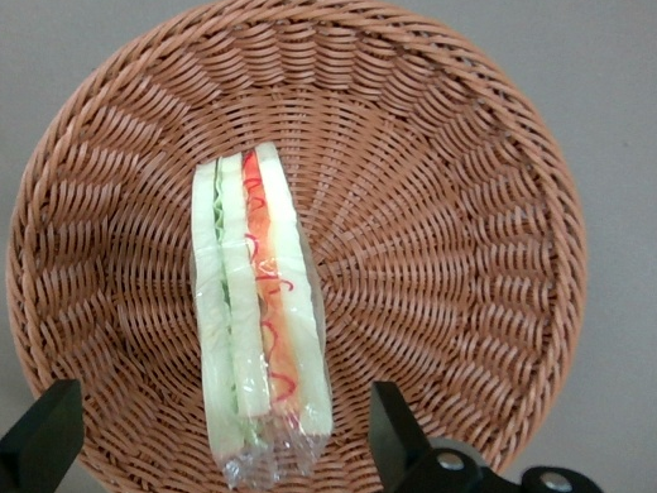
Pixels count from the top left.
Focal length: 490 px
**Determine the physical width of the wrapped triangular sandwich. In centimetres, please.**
5.3 cm

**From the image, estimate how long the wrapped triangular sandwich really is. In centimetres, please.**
15.1 cm

